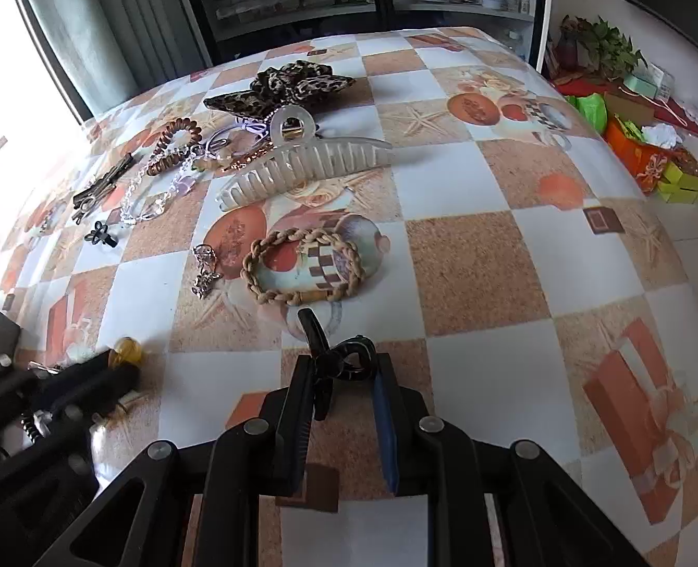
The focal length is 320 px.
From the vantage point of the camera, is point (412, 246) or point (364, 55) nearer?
point (412, 246)

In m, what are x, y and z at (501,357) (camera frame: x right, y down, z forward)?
(0.065, 0.032, 0.124)

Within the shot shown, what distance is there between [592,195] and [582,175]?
18mm

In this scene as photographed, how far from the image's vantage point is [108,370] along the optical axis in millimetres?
122

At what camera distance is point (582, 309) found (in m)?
0.124

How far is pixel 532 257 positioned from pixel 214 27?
3.020 feet

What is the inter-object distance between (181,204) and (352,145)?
12.8 cm

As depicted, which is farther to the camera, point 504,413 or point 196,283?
point 196,283

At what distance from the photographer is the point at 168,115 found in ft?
0.985

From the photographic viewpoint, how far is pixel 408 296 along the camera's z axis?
145mm

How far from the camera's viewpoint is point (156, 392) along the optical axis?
133 millimetres

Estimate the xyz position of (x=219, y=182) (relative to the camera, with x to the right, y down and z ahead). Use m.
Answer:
(-0.092, -0.073, 0.208)

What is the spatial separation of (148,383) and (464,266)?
17.0 centimetres

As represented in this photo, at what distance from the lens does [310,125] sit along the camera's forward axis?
0.187m

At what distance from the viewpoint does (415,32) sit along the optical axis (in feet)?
1.129

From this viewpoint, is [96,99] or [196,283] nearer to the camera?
[196,283]

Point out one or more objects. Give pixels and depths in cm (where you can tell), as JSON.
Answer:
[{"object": "black bow clip", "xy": [337, 365], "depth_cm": 11.3}, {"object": "braided bracelet", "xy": [303, 268]}]

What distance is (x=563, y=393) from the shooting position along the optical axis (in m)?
0.109
